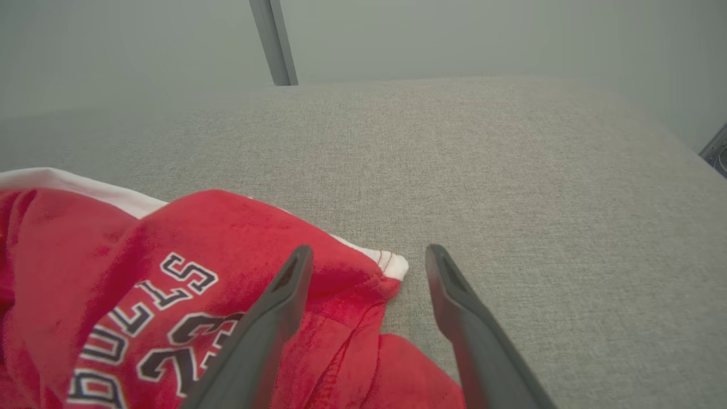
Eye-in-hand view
(1) What's the depth of the spot at pixel <71, 130> in this frame in mm?
Solution: Close to 289 millimeters.
(2) By how much does the camera's distance to the spot at pixel <338, 140> exceed its distance to the spot at pixel <247, 367> in mm?
Solution: Roughly 173 millimeters.
(3) Using depth, how far is the spot at pixel <502, 97> from the red cloth at pixel <114, 256> in mm?
Solution: It comes to 327 millimeters.
(4) Of the red cloth at pixel <114, 256> and the spot at pixel <401, 27>, is the latter farther from the camera? Yes or no?
Solution: Yes
(5) how far between the spot at pixel <338, 140> and the spot at pixel <247, 367>
[mm]
Solution: Estimated: 202 millimeters.
